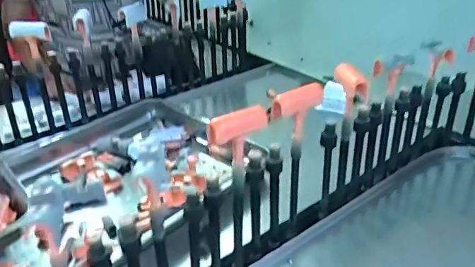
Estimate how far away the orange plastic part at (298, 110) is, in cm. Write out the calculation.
Opposite edges: (299, 86), (299, 141)
Real size ≈ 7.6 cm
Size in pixels = 141 - 86 = 55 px
Focal length ≈ 470 px
Distance from the camera = focal length * real size / size in pixels = 470 * 7.6 / 55 = 64.9 cm
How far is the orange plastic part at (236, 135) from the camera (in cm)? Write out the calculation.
Opposite edges: (266, 110), (232, 163)
Real size ≈ 7.8 cm
Size in pixels = sqrt((266 - 232)^2 + (163 - 110)^2) = 63 px
Distance from the camera = focal length * real size / size in pixels = 470 * 7.8 / 63 = 58.2 cm
